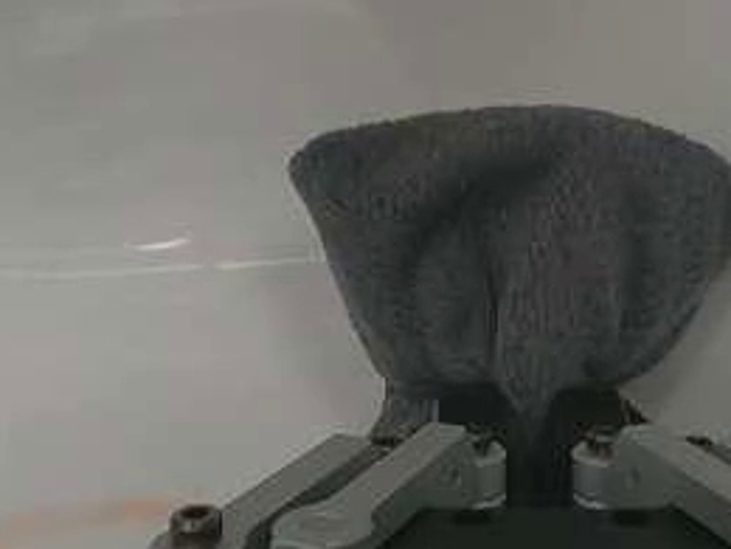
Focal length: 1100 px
**Question:** The spot at pixel (350, 21) — depth (meters)?
**Answer:** 0.255

**Question:** What's the camera depth reading for the spot at pixel (80, 74) (meters)?
**Answer:** 0.281

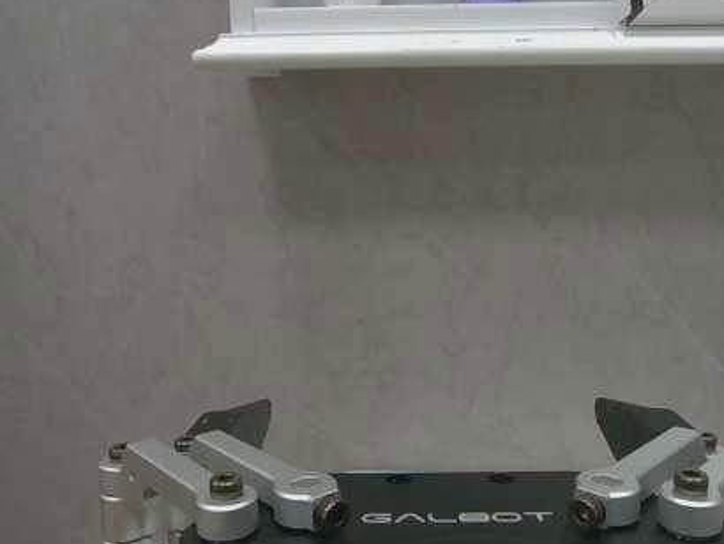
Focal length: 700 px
**Question:** The spot at pixel (631, 25) — depth (meters)?
**Answer:** 0.454

**Question:** What's the camera depth reading for the spot at pixel (518, 444) (meters)?
**Answer:** 0.648

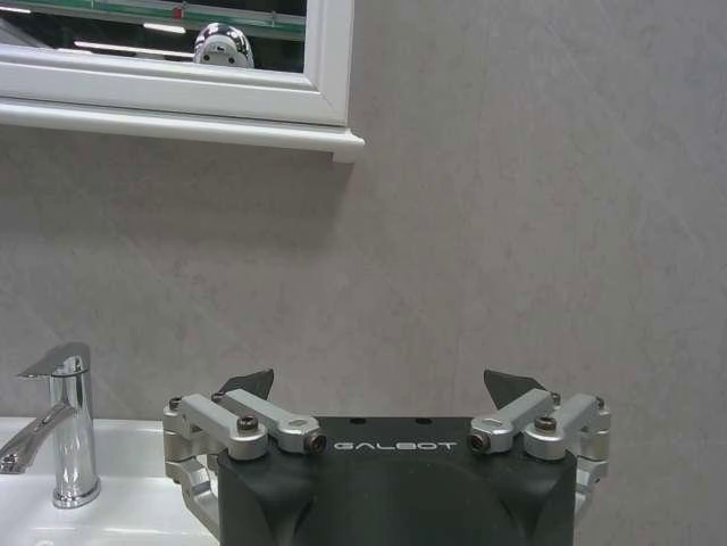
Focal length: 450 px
**Question:** The spot at pixel (322, 312) — depth (meters)?
**Answer:** 0.607

**Question:** What's the camera depth reading for the spot at pixel (440, 99) (meters)?
**Answer:** 0.574

